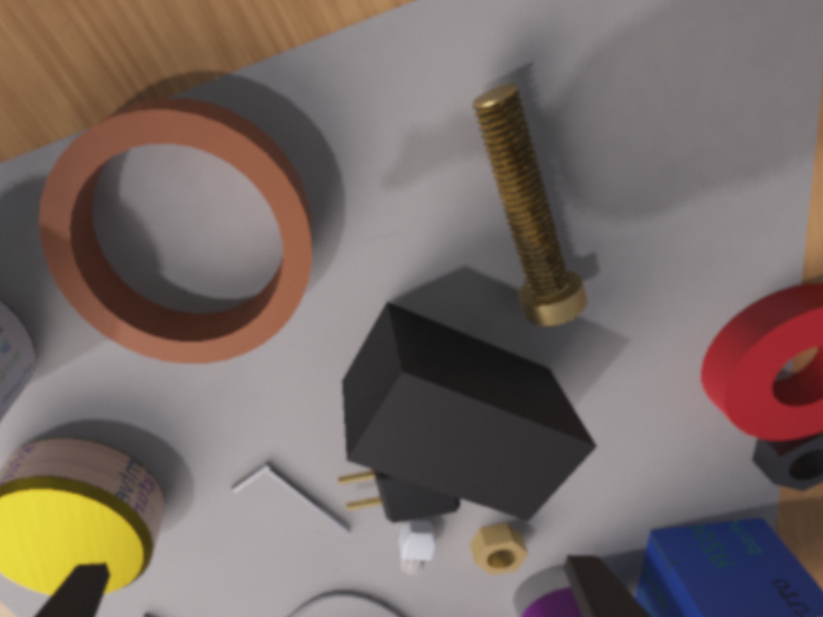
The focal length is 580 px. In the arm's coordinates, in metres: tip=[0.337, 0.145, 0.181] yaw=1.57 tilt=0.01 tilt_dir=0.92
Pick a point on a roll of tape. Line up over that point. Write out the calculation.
Roll of tape: pixel (113, 294)
Where the gripper would land: (327, 287)
Error right in the picture ≈ -0.085 m
Error up in the picture ≈ 0.006 m
Picture right, in the arm's axes = (cos(yaw), sin(yaw)) = (cos(1.57), sin(1.57)) = (0.001, 1.000)
Picture up, in the arm's axes = (-sin(yaw), cos(yaw)) = (-1.000, 0.001)
Move = error right × picture right + error up × picture up = -0.085 × (0.001, 1.000) + 0.006 × (-1.000, 0.001) = (-0.006, -0.085) m
Target = tip + move = (0.337, 0.145) + (-0.006, -0.085) = (0.331, 0.060) m
Length of the move = √((-0.006)² + (-0.085)²) = 0.085 m
Lined up before moving (within 0.02 m)? 0.085 ≥ 0.02, so no
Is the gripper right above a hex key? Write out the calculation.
Hex key: pixel (294, 490)
Where the gripper would land: (327, 287)
Error right in the picture ≈ -0.020 m
Error up in the picture ≈ -0.115 m
Picture right, in the arm's axes = (cos(yaw), sin(yaw)) = (cos(1.57), sin(1.57)) = (0.001, 1.000)
Picture up, in the arm's axes = (-sin(yaw), cos(yaw)) = (-1.000, 0.001)
Move = error right × picture right + error up × picture up = -0.020 × (0.001, 1.000) + (-0.115) × (-1.000, 0.001) = (0.115, -0.020) m
Target = tip + move = (0.337, 0.145) + (0.115, -0.020) = (0.452, 0.125) m
Length of the move = √(0.115² + (-0.020)²) = 0.117 m
Lined up (within 0.02 m)? 0.117 ≥ 0.02, so no
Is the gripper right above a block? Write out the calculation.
Block: pixel (460, 416)
Where the gripper would land: (327, 287)
Error right in the picture ≈ 0.048 m
Error up in the picture ≈ -0.028 m
Picture right, in the arm's axes = (cos(yaw), sin(yaw)) = (cos(1.57), sin(1.57)) = (0.001, 1.000)
Picture up, in the arm's axes = (-sin(yaw), cos(yaw)) = (-1.000, 0.001)
Move = error right × picture right + error up × picture up = 0.048 × (0.001, 1.000) + (-0.028) × (-1.000, 0.001) = (0.028, 0.048) m
Target = tip + move = (0.337, 0.145) + (0.028, 0.048) = (0.365, 0.193) m
Length of the move = √(0.028² + 0.048²) = 0.056 m
Lined up (within 0.02 m)? 0.056 ≥ 0.02, so no
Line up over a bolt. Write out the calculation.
Bolt: pixel (527, 210)
Where the gripper would land: (327, 287)
Error right in the picture ≈ 0.073 m
Error up in the picture ≈ 0.037 m
Picture right, in the arm's axes = (cos(yaw), sin(yaw)) = (cos(1.57), sin(1.57)) = (0.001, 1.000)
Picture up, in the arm's axes = (-sin(yaw), cos(yaw)) = (-1.000, 0.001)
Move = error right × picture right + error up × picture up = 0.073 × (0.001, 1.000) + 0.037 × (-1.000, 0.001) = (-0.037, 0.073) m
Target = tip + move = (0.337, 0.145) + (-0.037, 0.073) = (0.300, 0.218) m
Length of the move = √((-0.037)² + 0.073²) = 0.082 m
Lined up before moving (within 0.02 m)? 0.082 ≥ 0.02, so no
